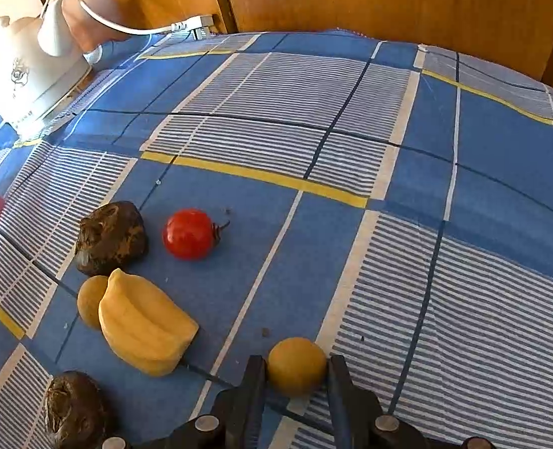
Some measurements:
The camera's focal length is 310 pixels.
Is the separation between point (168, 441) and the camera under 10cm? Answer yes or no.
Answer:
yes
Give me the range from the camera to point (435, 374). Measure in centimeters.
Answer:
~10.4cm
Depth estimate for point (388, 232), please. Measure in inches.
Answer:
~5.7in
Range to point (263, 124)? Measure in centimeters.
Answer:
~20.7cm
